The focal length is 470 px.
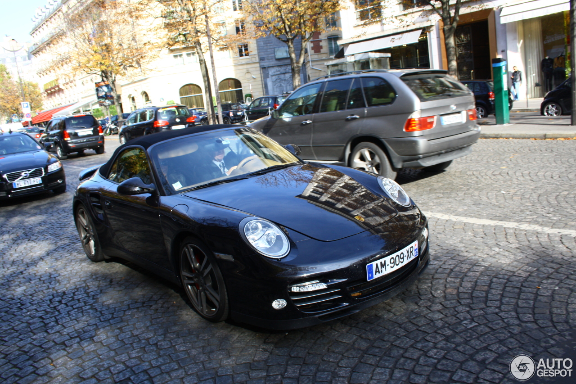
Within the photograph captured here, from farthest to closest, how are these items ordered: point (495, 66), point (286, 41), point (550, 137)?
1. point (286, 41)
2. point (495, 66)
3. point (550, 137)

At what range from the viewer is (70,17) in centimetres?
3741

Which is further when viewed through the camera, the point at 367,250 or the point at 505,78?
the point at 505,78

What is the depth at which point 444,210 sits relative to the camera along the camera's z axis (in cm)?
552

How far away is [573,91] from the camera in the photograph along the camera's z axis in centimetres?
1053

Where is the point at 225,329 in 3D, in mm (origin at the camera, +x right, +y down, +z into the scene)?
(-442, 974, 3307)

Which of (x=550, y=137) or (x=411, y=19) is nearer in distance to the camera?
(x=550, y=137)

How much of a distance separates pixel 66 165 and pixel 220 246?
16.5 m

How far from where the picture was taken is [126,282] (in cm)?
455

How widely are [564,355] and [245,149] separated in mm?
2985

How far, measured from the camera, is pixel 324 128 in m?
7.75

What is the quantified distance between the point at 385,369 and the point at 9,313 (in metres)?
3.41

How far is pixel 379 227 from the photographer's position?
3.14 m

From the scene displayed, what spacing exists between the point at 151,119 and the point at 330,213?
17799mm

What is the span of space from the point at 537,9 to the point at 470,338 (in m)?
21.3

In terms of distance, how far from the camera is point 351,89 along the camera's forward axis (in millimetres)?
7438

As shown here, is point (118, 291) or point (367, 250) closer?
point (367, 250)

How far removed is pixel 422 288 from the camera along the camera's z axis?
3498 millimetres

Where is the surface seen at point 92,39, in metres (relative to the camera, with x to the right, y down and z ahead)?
(-15.56, -12.08, 37.00)

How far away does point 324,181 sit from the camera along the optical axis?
3861 millimetres

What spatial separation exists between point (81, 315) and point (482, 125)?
40.1 ft

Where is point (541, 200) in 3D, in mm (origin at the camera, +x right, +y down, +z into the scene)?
(2953, 94, 5426)

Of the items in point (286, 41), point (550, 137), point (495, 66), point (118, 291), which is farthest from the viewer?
point (286, 41)
